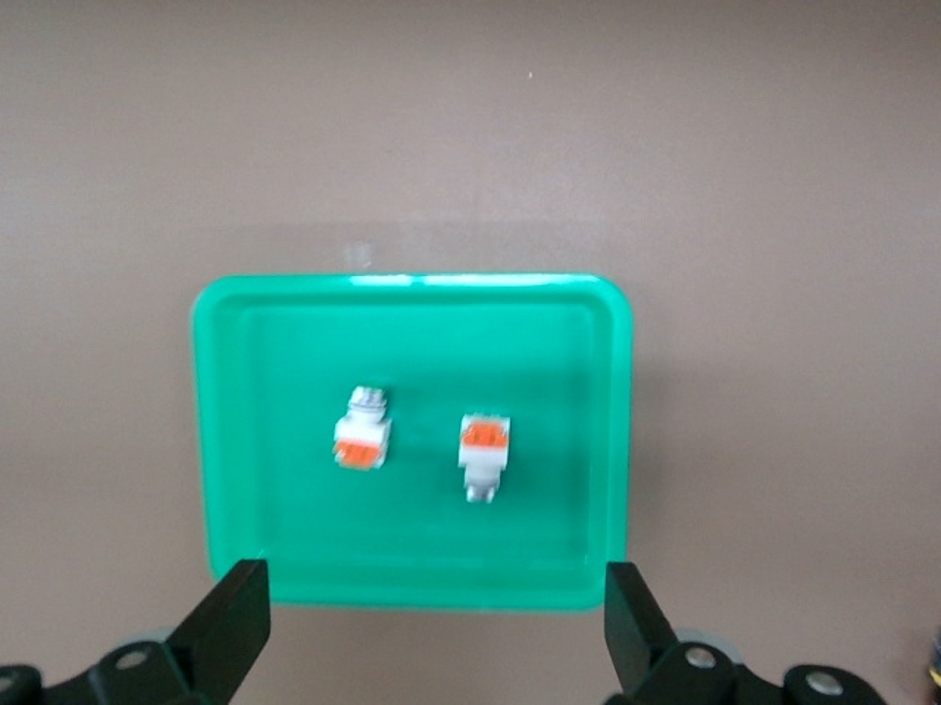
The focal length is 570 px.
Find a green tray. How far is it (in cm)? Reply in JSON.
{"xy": [235, 439], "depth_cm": 45.9}
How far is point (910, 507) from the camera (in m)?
0.446
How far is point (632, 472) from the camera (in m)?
0.456
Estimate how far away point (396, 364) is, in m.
0.456
